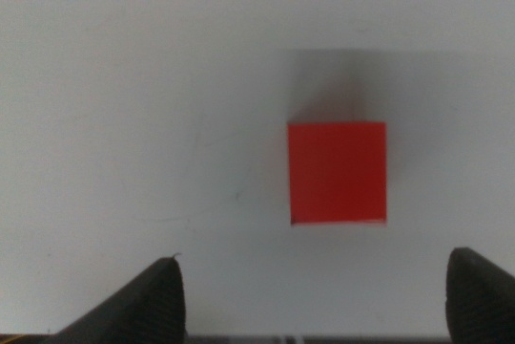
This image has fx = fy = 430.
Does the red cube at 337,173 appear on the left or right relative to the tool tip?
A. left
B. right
B.
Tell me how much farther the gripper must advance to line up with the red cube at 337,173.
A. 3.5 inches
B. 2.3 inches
A.
